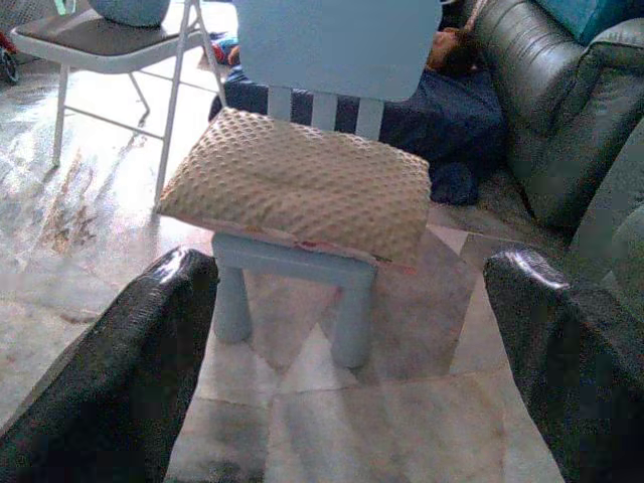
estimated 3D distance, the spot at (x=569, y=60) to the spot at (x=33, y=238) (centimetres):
141.4
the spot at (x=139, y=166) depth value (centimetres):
129.7
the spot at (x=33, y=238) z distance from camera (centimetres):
105.9
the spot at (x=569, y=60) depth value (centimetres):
98.6
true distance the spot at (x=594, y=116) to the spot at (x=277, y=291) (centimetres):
83.1
